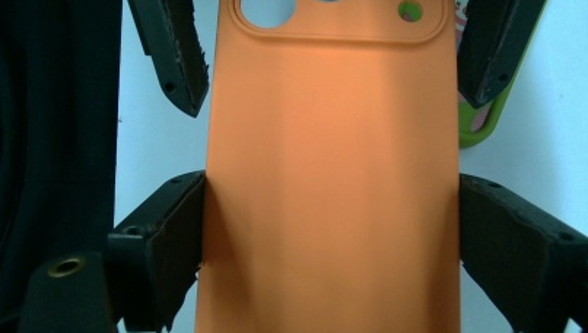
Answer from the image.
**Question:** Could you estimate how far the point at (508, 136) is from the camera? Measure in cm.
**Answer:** 17.6cm

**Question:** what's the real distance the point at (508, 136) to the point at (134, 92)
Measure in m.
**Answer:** 0.218m

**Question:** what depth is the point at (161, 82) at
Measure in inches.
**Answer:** 3.7in

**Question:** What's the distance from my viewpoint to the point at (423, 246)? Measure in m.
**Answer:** 0.076m

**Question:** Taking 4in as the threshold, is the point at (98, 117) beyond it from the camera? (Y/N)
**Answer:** Y

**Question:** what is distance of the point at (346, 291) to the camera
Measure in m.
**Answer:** 0.075m

